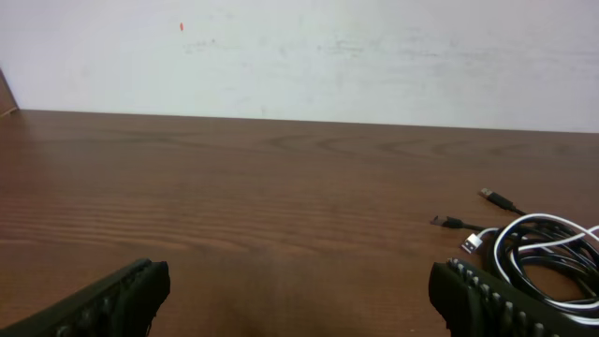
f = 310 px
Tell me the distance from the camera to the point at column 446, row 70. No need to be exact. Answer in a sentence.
The point at column 446, row 70 sits 56 centimetres from the camera.

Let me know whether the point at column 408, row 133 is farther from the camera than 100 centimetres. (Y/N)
N

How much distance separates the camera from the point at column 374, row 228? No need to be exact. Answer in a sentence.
From where the picture was taken, the point at column 374, row 228 is about 36 centimetres away.

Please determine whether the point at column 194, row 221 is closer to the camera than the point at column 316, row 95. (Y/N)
Y

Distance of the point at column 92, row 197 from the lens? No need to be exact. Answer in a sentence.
The camera is separated from the point at column 92, row 197 by 38 centimetres.

